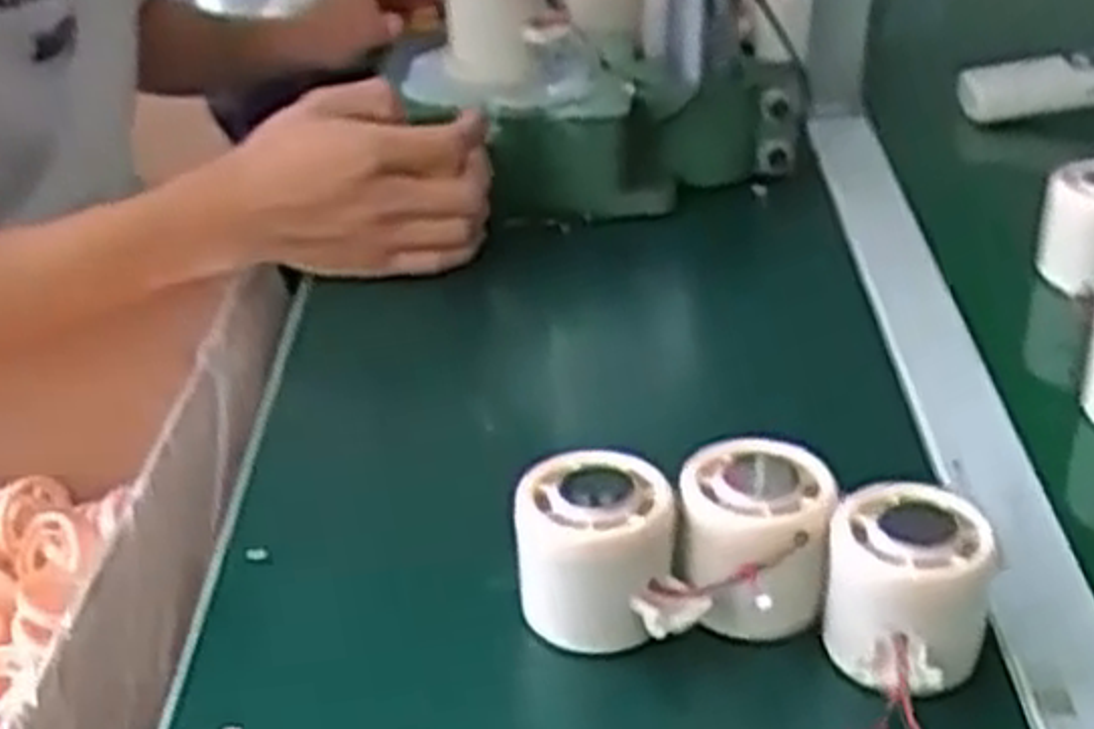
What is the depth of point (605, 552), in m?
0.508
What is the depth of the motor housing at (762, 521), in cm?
54.2
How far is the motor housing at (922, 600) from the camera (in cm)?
50.9
